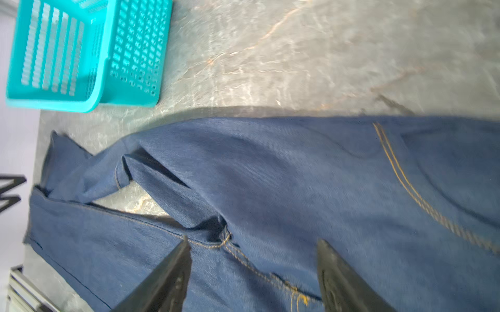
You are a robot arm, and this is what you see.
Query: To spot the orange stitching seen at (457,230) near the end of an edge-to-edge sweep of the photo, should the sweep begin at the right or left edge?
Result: left
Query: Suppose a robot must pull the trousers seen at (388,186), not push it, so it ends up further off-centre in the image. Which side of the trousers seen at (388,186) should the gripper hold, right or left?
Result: right
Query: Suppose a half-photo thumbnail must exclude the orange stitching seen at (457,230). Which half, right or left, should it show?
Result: left
